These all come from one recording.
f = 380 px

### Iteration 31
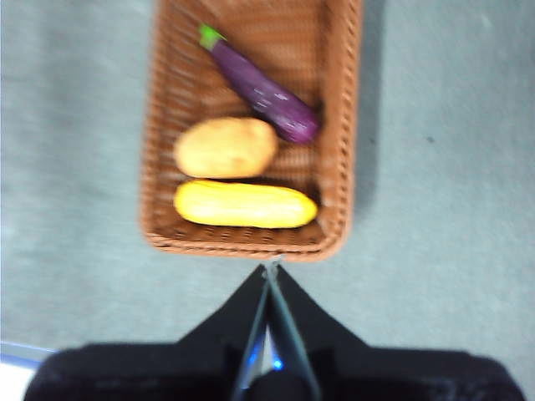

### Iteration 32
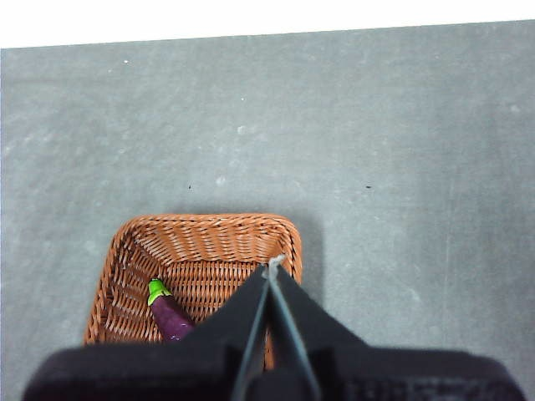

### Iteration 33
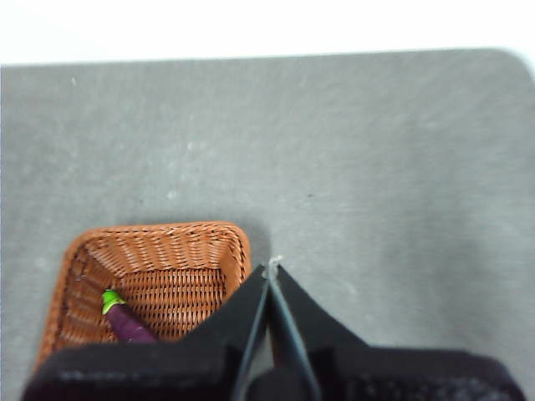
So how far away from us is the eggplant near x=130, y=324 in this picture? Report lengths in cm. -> 37.4
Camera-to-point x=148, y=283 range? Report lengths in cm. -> 43.5
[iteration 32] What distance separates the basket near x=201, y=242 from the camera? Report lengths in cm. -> 40.2
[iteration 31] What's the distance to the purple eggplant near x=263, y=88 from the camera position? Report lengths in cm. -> 34.2
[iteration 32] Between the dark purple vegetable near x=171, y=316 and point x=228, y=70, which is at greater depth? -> point x=228, y=70
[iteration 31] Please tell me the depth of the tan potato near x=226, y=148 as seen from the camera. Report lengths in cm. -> 32.6
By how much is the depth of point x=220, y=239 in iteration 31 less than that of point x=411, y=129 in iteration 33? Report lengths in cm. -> 22.4
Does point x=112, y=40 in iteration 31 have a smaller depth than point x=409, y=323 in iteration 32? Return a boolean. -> false
